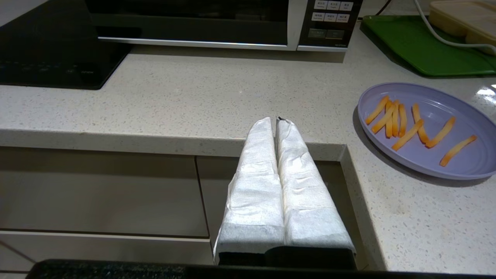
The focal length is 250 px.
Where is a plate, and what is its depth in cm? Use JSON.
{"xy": [472, 164], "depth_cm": 32.3}
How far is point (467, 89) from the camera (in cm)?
45.3
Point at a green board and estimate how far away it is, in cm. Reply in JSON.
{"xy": [440, 60], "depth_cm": 51.5}
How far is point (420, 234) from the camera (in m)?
0.264
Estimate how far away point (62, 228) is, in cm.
61.2
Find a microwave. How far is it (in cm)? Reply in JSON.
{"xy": [307, 25], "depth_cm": 44.3}
